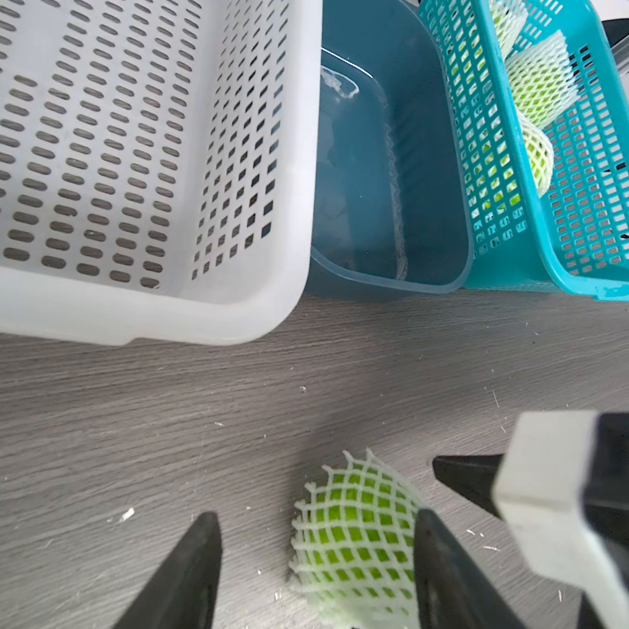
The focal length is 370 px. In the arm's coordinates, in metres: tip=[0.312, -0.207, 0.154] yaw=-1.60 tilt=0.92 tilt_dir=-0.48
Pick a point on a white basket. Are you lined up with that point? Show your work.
White basket: at (45, 168)
Going straight down, the gripper lands at: (188, 493)
Offset right in the image ≈ -0.095 m
Offset up in the image ≈ 0.159 m
Image right, in the arm's axes = (cos(yaw), sin(yaw)) = (cos(-1.60), sin(-1.60)) = (-0.029, -1.000)
Image up, in the arm's axes = (-sin(yaw), cos(yaw)) = (1.000, -0.029)
Move = offset right × image right + offset up × image up = -0.095 × (-0.029, -1.000) + 0.159 × (1.000, -0.029) = (0.162, 0.090) m
Target = tip + move = (0.312, -0.207) + (0.162, 0.090) = (0.474, -0.117) m
Length of the move = √(0.162² + 0.090²) = 0.185 m
Lined up (within 0.02 m)? 0.185 ≥ 0.02, so no
